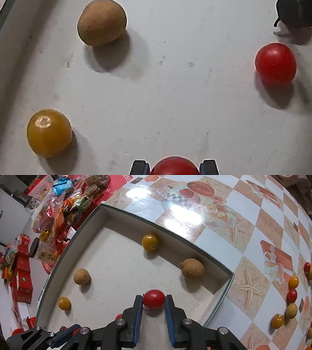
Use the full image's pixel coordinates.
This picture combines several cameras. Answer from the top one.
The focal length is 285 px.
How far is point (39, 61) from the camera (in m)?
0.146
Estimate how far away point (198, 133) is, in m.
0.136
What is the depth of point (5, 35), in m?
0.126
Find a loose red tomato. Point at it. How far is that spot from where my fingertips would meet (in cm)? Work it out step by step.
Where the fingertips would meet: at (174, 169), depth ~ 13.1 cm
Loose red tomato: at (274, 63), depth ~ 13.0 cm
Forward = object depth - fingertip depth = 13.0 - 13.1 = -0.1 cm
Right of the fingertips ~ 4.8 cm
Down from the fingertips ~ -5.0 cm
Straight-line distance = sqrt(forward**2 + right**2 + down**2) = sqrt((-0.1)**2 + 4.8**2 + (-5.0)**2) = 6.9 cm
